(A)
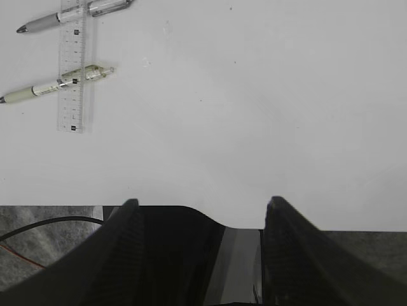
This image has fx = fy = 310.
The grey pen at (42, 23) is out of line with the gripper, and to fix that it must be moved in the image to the right.
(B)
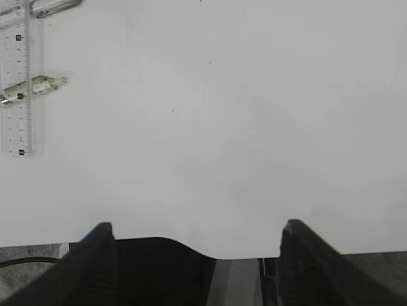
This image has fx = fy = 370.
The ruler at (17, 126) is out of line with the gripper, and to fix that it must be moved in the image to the right.
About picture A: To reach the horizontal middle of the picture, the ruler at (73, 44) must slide right.
